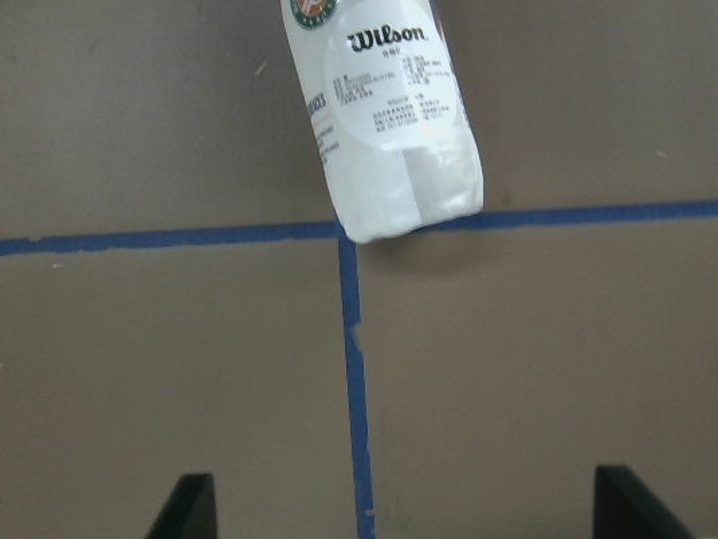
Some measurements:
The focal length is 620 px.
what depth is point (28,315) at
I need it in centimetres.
Maybe 35.1 centimetres.

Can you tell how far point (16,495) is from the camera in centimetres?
Its depth is about 35.4 centimetres.

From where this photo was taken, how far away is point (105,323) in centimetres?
The depth is 35.1 centimetres.

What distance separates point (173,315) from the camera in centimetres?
Roughly 35.1 centimetres from the viewpoint.

